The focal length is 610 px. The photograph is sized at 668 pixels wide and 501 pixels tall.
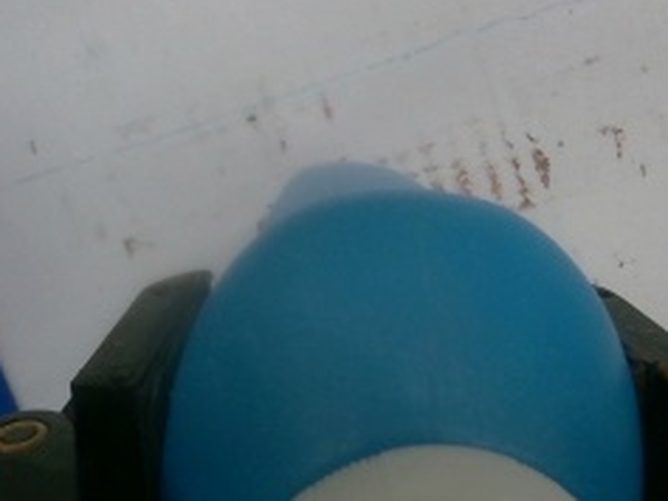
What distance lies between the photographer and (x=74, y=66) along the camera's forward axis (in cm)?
25.5

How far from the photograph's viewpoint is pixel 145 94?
0.845ft

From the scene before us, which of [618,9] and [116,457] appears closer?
[116,457]

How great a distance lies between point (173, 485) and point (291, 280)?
0.096 feet

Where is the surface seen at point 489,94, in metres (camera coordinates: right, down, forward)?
(0.066, -0.067, 0.268)

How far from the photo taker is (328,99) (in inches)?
10.33

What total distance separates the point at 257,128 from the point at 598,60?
0.150m

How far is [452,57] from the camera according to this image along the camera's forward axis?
26.4 cm

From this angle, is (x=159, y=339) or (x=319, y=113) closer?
(x=159, y=339)

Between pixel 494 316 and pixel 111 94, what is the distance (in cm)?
22.8

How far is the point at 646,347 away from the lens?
0.085 metres

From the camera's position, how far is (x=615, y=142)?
0.912 feet

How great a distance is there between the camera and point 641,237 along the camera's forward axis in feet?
0.932

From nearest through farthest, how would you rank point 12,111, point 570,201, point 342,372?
1. point 342,372
2. point 12,111
3. point 570,201

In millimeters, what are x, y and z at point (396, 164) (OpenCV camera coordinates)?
(26, -37, 268)

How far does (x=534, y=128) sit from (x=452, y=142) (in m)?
0.037

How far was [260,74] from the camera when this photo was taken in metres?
0.259

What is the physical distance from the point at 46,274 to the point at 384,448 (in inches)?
9.46

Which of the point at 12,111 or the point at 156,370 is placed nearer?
the point at 156,370

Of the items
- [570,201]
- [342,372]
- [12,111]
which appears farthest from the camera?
[570,201]

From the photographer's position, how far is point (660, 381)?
0.079 m

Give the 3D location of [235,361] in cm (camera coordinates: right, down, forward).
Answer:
(-1.2, 1.3, 7.2)
